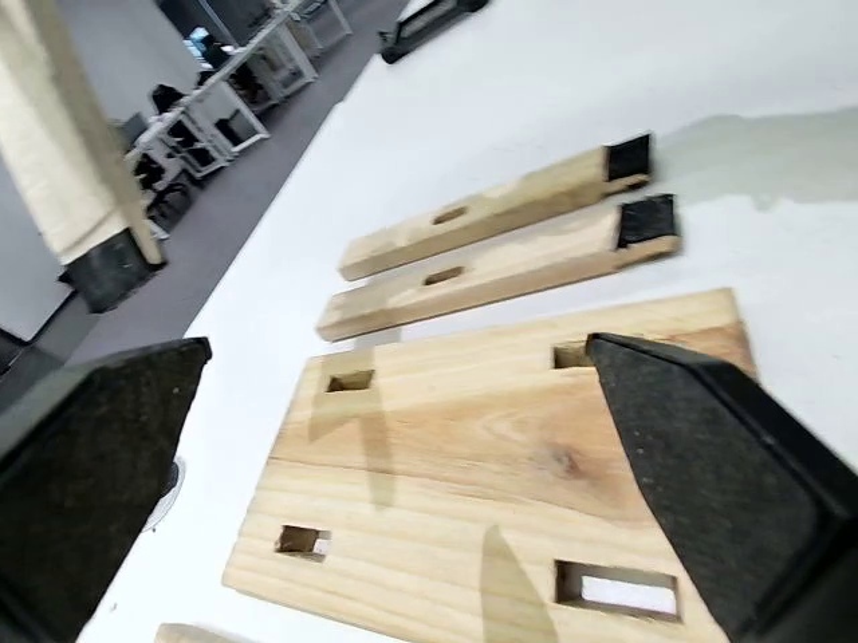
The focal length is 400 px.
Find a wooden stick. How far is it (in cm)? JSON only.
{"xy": [609, 240], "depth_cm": 21.3}
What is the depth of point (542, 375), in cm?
18.3
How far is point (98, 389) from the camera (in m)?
0.07
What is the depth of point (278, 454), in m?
0.25
